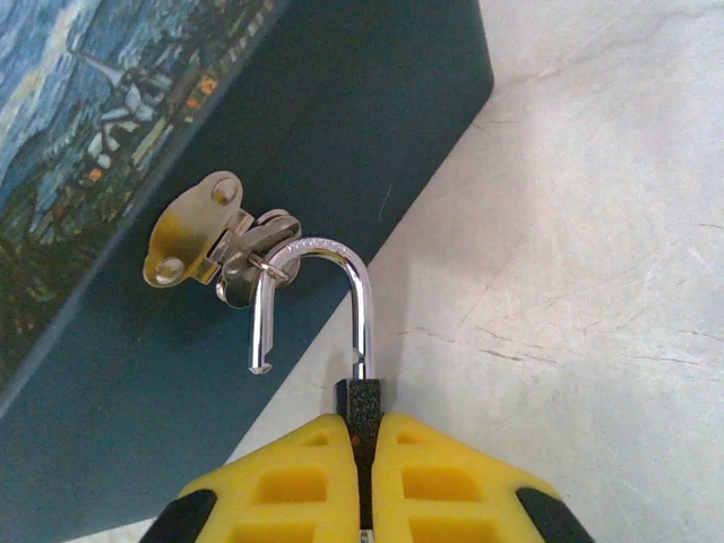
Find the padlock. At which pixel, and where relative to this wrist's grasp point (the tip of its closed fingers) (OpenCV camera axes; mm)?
[362,408], offset (0, -9, -6)

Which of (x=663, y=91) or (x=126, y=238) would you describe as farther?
(x=663, y=91)

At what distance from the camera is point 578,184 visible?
115 mm

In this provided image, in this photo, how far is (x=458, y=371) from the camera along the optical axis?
0.114 m

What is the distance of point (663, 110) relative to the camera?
0.365 feet

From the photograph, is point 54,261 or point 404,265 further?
point 404,265

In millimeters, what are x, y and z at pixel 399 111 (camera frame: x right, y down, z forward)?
(10, -36, 98)

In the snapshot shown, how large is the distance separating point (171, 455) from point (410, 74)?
103 mm

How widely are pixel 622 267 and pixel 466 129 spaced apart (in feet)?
0.190

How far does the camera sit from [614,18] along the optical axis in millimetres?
123

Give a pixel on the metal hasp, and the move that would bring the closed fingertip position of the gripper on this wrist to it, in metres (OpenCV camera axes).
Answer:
[205, 232], offset (-0.026, -0.042, -0.022)

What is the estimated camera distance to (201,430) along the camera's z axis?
0.111m

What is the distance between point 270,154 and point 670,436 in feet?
0.325

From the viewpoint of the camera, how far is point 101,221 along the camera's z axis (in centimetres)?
6.5

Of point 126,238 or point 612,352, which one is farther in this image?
point 612,352

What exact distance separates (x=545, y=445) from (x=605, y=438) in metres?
0.013

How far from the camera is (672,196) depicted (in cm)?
10.5

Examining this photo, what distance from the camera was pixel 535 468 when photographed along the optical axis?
0.331 ft

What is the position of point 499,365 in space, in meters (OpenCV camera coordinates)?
(0.035, 0.023, 0.110)
